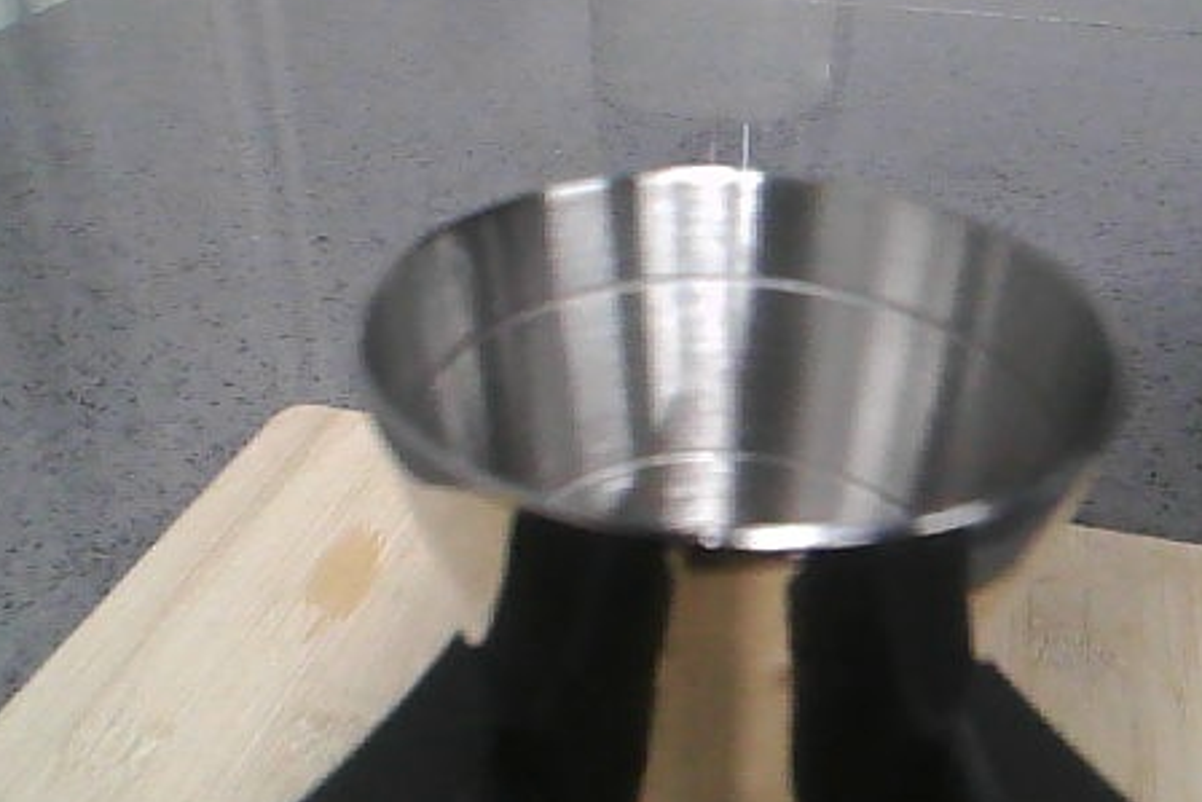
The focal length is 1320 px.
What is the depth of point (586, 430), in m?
0.10
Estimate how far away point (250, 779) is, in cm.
24.9
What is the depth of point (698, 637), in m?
0.07
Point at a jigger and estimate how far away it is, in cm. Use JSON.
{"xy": [771, 417], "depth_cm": 10.8}
